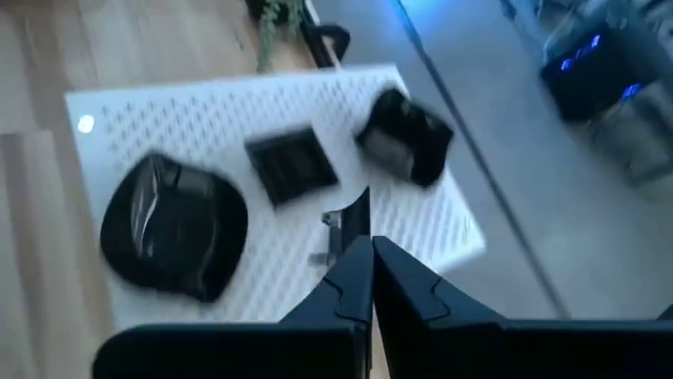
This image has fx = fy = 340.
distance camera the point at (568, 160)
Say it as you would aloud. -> two hundred twenty-eight centimetres
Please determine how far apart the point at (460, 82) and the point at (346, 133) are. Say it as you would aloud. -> two hundred twenty-three centimetres
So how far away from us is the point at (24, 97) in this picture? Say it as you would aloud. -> thirty-eight centimetres
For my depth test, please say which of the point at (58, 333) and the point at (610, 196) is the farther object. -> the point at (610, 196)
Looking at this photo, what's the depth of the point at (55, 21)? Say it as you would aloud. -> forty-three centimetres
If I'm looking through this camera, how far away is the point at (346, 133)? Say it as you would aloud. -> thirty-four centimetres
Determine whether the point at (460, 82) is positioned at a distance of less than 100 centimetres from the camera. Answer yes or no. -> no
